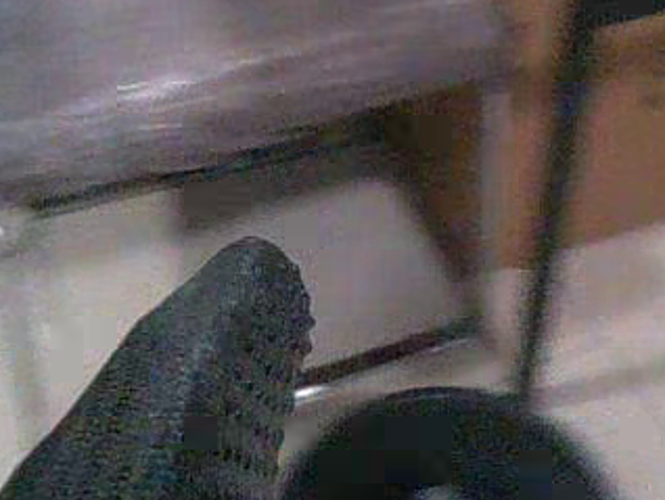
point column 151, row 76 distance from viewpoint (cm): 62.5
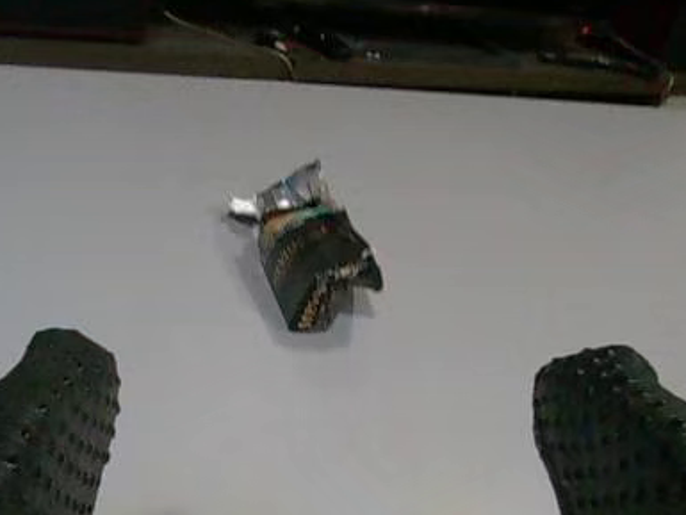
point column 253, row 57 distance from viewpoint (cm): 110.8
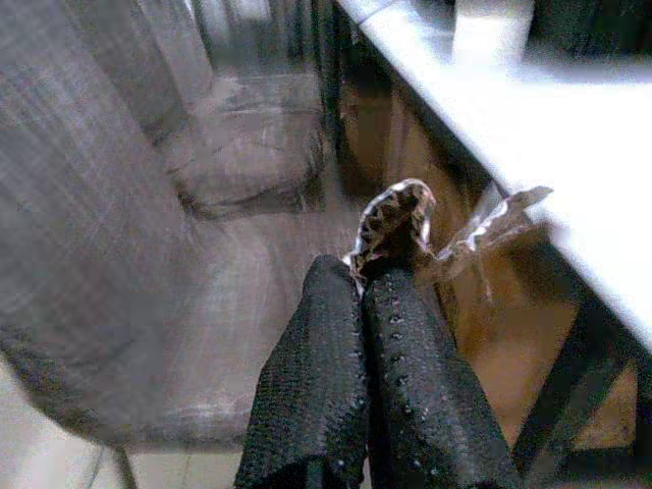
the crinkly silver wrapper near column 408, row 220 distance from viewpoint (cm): 8.7
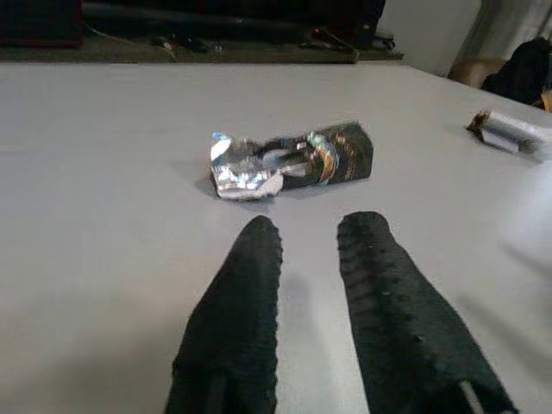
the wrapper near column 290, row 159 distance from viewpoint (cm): 23.7
